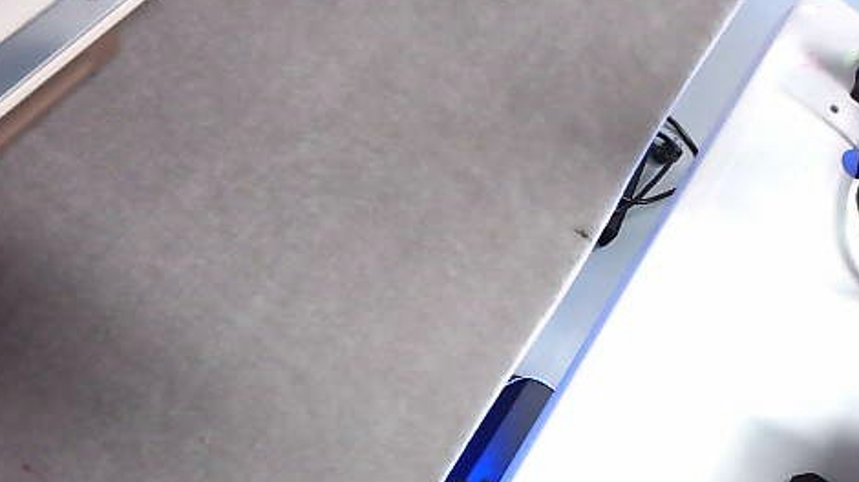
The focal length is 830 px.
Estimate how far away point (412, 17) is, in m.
0.443
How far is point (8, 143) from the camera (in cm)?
37.1
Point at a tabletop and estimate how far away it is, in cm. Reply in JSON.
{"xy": [276, 269], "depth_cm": 38.8}
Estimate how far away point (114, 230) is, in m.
0.373
